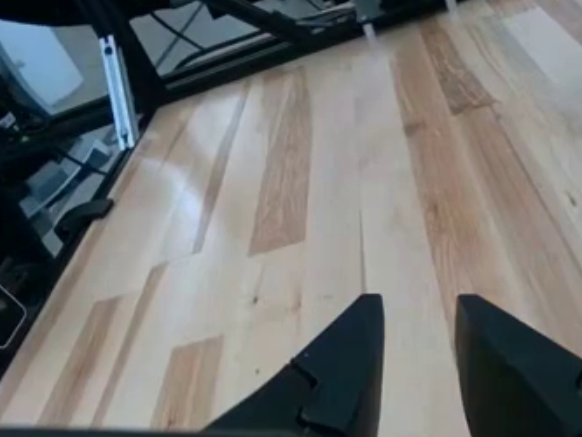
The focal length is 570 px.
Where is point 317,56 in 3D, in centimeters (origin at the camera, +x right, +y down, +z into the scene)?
(3.5, -20.8, 73.3)

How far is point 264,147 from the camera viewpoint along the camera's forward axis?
1.879ft

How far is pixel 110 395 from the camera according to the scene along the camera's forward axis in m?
0.367

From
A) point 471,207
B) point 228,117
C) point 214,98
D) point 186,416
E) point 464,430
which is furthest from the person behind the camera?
point 214,98

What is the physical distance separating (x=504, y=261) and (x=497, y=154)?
11.7 centimetres

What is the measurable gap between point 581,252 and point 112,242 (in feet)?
1.301

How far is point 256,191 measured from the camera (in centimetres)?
50.9

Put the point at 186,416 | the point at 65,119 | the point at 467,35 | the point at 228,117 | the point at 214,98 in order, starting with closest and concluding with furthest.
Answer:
the point at 186,416 → the point at 467,35 → the point at 228,117 → the point at 214,98 → the point at 65,119

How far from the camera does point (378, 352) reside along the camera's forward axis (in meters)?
0.084

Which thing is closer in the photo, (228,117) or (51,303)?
(51,303)

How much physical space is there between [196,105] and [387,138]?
34.6 cm

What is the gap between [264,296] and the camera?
386mm

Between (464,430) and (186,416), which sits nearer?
(464,430)

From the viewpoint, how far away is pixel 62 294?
0.494 meters

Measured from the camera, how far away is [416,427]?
0.853 ft

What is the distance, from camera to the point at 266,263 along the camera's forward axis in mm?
414

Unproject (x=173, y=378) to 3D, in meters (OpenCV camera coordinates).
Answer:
(-0.070, 0.097, 0.357)

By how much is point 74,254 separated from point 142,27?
468mm

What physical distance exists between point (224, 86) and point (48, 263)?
0.339 metres

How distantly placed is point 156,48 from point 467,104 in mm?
594

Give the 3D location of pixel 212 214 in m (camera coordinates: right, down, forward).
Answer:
(-0.066, -0.004, 0.505)

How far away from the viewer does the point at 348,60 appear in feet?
2.224

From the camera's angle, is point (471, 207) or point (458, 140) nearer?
point (471, 207)
